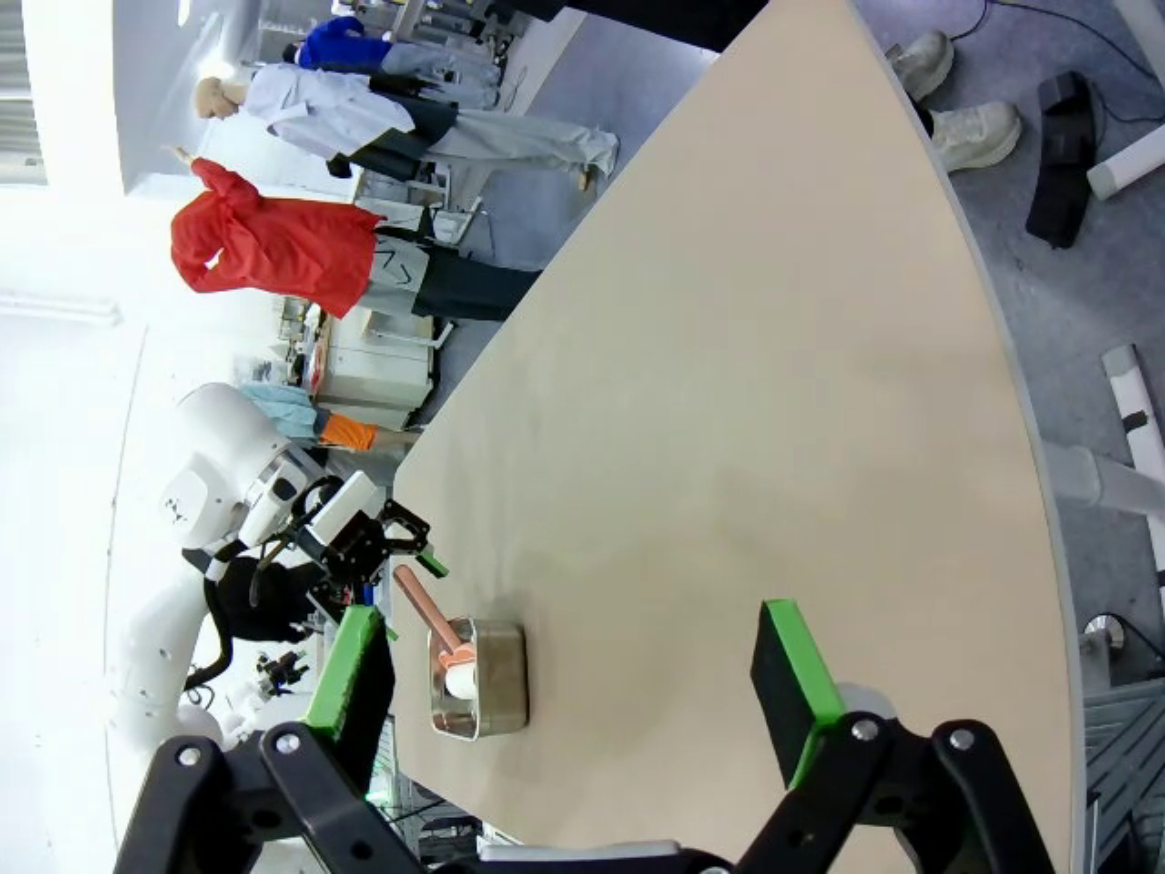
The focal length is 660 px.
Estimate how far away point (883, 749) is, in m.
0.086
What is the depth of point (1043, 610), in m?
0.205
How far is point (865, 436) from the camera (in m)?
0.301
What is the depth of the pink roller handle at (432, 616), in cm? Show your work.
True size ≈ 10.5 cm
Opposite edges: (397, 566), (454, 646)
Size in the image = sqrt((454 - 397)^2 + (646 - 566)^2) = 98 px
Depth = focal length * true size / size in the image = 660 * 10.5 / 98 = 70.7 cm
